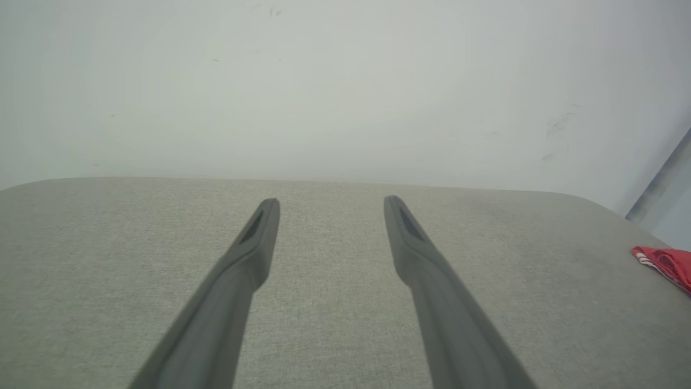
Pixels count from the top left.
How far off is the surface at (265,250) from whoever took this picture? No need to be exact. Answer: approx. 83 mm
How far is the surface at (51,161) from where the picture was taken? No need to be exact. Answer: approx. 543 mm
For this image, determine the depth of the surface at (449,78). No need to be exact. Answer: approx. 587 mm
